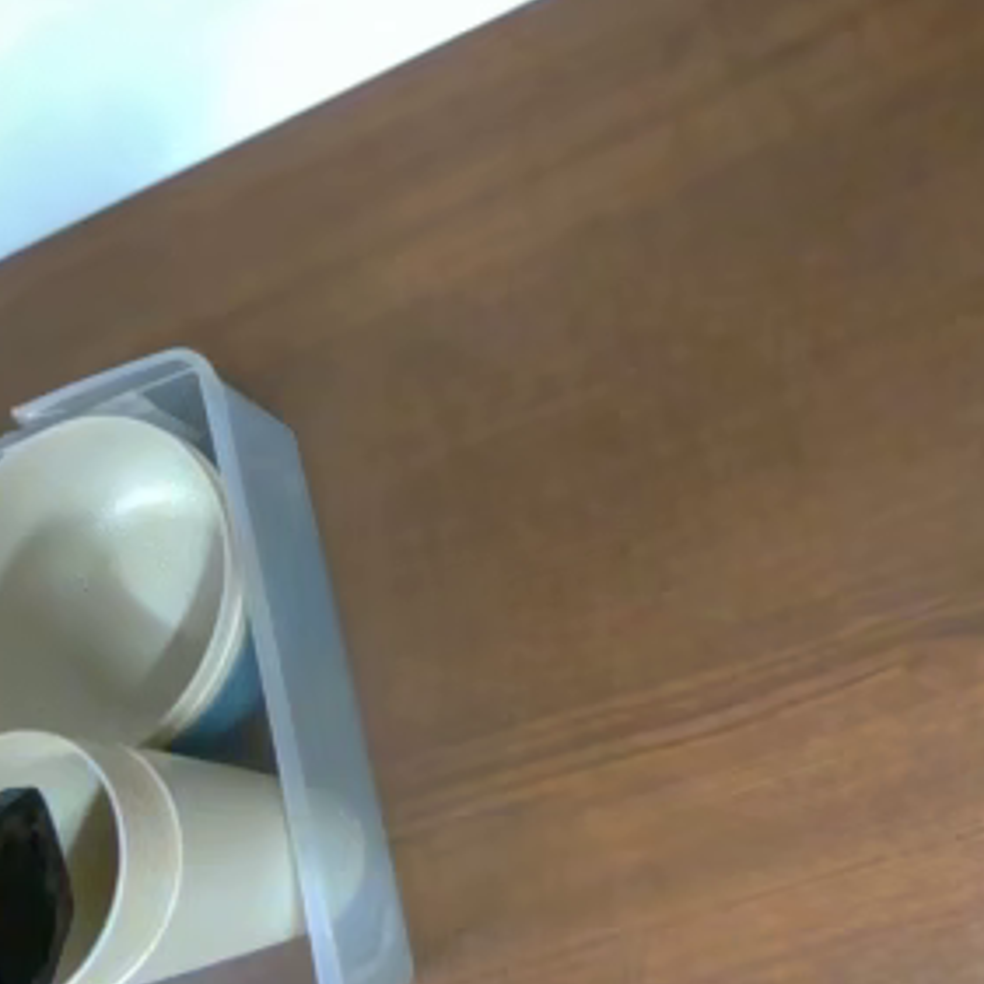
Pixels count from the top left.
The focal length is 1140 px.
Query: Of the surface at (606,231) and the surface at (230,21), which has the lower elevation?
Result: surface at (606,231)
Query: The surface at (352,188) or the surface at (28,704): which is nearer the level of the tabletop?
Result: surface at (352,188)
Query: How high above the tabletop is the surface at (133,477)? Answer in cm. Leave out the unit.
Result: 6.7
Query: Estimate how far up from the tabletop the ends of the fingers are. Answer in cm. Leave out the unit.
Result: 42.9
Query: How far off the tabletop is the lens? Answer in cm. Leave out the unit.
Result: 52.6
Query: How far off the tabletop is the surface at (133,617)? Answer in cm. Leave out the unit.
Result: 2.9
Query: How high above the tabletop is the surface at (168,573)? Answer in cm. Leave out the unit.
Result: 3.0
